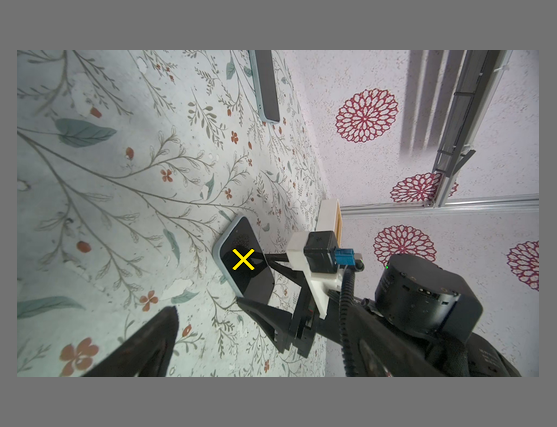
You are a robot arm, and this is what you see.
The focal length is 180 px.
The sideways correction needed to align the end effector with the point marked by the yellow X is 24 millimeters to the left.
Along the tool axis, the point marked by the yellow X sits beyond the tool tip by 138 millimeters.
